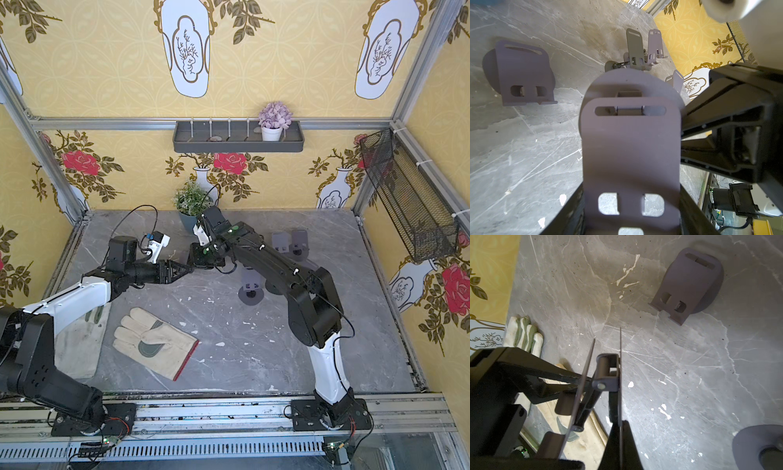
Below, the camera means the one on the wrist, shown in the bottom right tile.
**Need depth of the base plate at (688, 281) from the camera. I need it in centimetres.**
I'd estimate 18.6 centimetres.

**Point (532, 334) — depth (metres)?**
I'd estimate 0.335 metres.

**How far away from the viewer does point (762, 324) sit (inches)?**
That's 7.1 inches.

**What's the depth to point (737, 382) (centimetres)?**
It's about 19.1 centimetres away.

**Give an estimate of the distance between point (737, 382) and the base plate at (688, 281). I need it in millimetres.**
My estimate is 146 millimetres.

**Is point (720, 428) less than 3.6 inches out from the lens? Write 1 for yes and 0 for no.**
0

